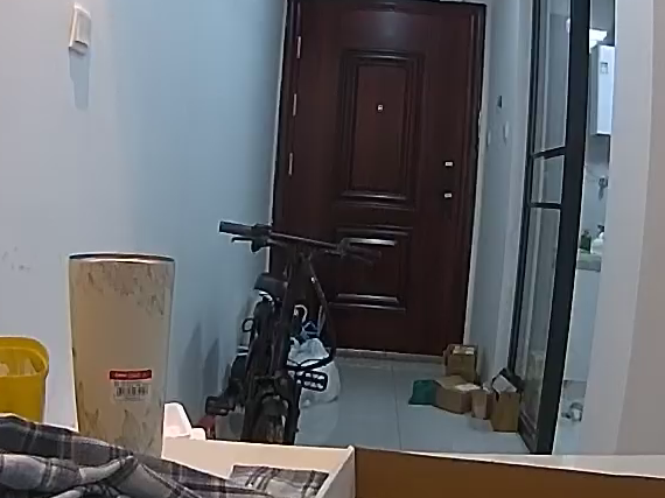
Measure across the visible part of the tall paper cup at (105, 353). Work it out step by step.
True span ≈ 7.2 cm
Edges: (72, 353), (167, 353)
Apparent span = 167 − 72 = 95 px
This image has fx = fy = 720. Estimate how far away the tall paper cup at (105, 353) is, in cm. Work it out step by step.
Distance = focal length × true span ÷ apparent span = 720 × 7.2 ÷ 95 = 54.6 cm
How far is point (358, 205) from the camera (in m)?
4.295
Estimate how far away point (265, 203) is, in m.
4.129
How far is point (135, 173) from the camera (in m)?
1.828
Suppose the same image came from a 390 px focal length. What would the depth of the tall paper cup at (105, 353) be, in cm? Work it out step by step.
Distance = focal length × true span ÷ apparent span = 390 × 7.2 ÷ 95 = 29.6 cm
